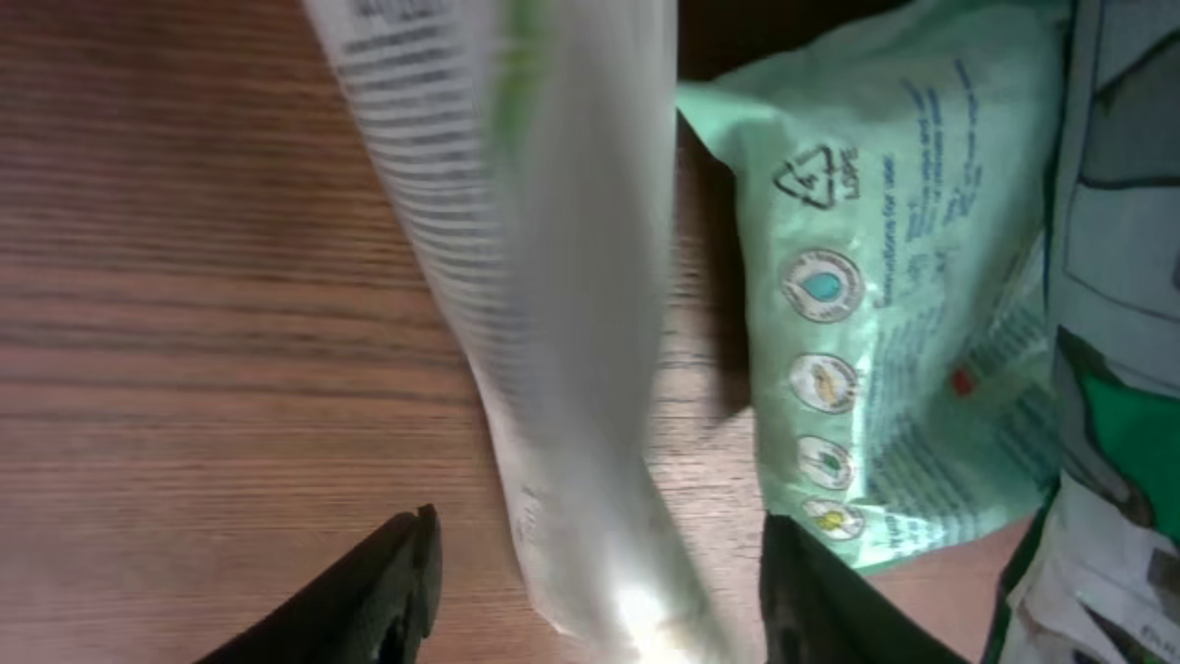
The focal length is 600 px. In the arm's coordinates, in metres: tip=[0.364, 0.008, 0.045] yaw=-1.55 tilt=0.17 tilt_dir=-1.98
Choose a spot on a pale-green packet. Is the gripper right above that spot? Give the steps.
Pale-green packet: pixel (882, 130)
Spot straight below the gripper: (555, 395)
Offset right in the image ~ 0.051 m
Offset up in the image ~ 0.058 m
Image right, in the arm's axes = (cos(yaw), sin(yaw)) = (cos(-1.55), sin(-1.55)) = (0.021, -1.000)
Image up, in the arm's axes = (-sin(yaw), cos(yaw)) = (1.000, 0.021)
Move = offset right * image right + offset up * image up = 0.051 * (0.021, -1.000) + 0.058 * (1.000, 0.021) = (0.059, -0.050) m
New position = tip + move = (0.364, 0.008) + (0.059, -0.050) = (0.423, -0.042) m
Length of the move = sqrt(0.059**2 + (-0.050)**2) = 0.077 m
Lined up (within 0.02 m)? 0.077 >= 0.02, so no
